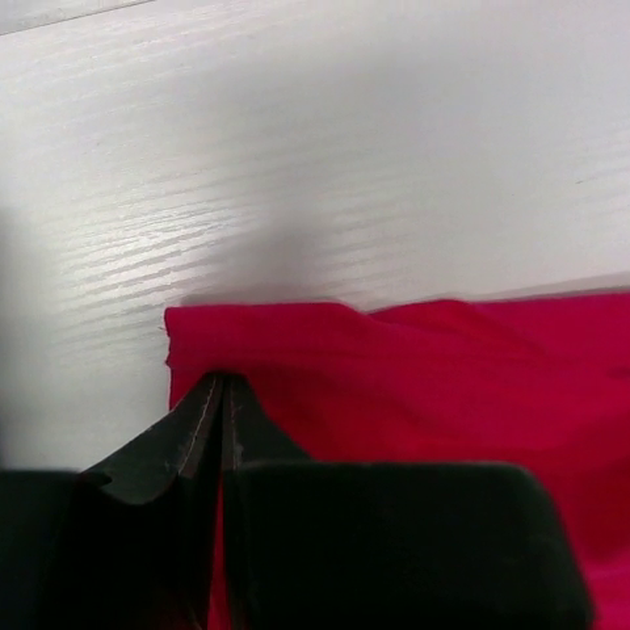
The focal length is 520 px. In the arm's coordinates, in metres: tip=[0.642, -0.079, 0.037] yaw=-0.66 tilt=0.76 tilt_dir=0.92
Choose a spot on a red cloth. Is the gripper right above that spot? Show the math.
Red cloth: pixel (551, 386)
Spot straight below the gripper: (225, 379)
Gap right in the image ≈ 0.086 m
Gap up in the image ≈ 0.003 m
Image right, in the arm's axes = (cos(yaw), sin(yaw)) = (cos(-0.66), sin(-0.66)) = (0.790, -0.613)
Image up, in the arm's axes = (-sin(yaw), cos(yaw)) = (0.613, 0.790)
Move = gap right * image right + gap up * image up = 0.086 * (0.790, -0.613) + 0.003 * (0.613, 0.790) = (0.070, -0.050) m
Target = tip + move = (0.642, -0.079) + (0.070, -0.050) = (0.712, -0.129) m
Distance to move = sqrt(0.070^2 + (-0.050)^2) = 0.086 m
Lined up (within 0.02 m)? 0.086 >= 0.02, so no
